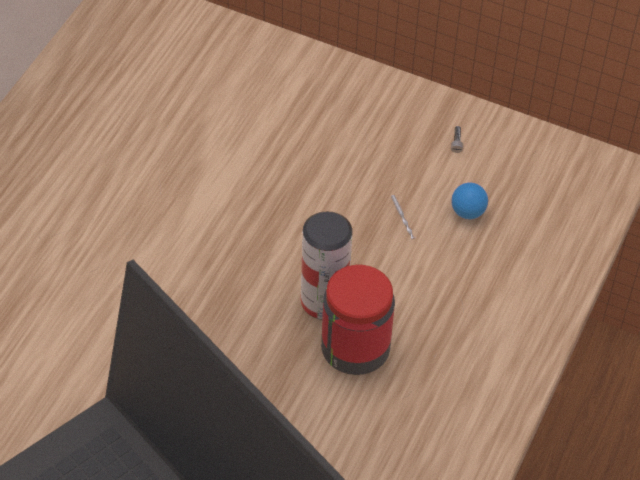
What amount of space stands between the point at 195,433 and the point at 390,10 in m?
1.014

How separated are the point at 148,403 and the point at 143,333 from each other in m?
0.087

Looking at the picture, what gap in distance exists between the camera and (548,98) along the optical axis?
2.497 m

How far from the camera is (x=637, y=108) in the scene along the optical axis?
2.432 metres

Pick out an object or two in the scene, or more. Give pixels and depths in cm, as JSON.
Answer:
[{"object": "jar", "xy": [357, 319], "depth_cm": 175.1}]

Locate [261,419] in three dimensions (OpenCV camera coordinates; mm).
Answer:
(-54, 167, 1571)

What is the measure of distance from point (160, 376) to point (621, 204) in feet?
2.046

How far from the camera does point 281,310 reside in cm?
188.5

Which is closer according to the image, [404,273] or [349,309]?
[349,309]

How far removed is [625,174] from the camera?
2020mm

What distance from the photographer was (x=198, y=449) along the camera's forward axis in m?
1.683

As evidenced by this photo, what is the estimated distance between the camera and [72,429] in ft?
5.803

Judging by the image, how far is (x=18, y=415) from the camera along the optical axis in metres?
1.792

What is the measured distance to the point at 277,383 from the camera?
182.5cm

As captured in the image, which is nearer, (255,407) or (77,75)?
(255,407)

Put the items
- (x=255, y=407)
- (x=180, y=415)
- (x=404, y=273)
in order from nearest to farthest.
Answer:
(x=255, y=407), (x=180, y=415), (x=404, y=273)

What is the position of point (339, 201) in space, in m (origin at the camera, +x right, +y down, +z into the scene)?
(0.023, -0.045, 1.983)

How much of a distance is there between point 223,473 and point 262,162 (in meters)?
0.480
